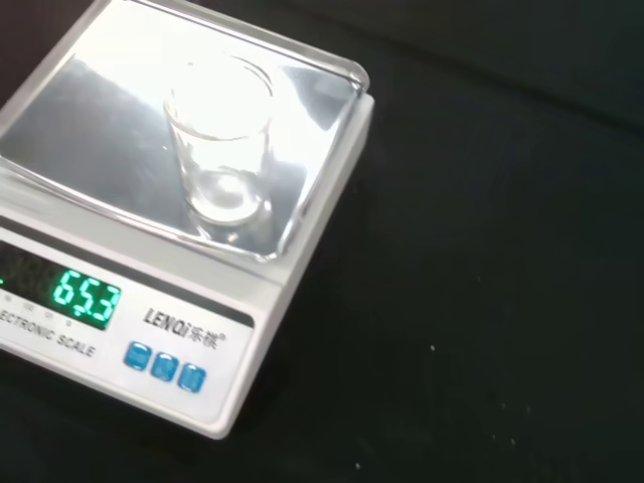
Could you figure out which of pixel (226, 272) and pixel (477, 142) is farther away?
=> Pixel (477, 142).
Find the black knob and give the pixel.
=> No black knob visible.
What's the distance to pixel (596, 115) from the camera position? A rough figure will do. Say it as you would aloud.
=> Twenty inches.
Locate the balance with one point.
=> (216, 353)
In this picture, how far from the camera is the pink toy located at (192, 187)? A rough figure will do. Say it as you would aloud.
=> Not in this picture.
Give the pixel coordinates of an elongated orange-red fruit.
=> Not in view.
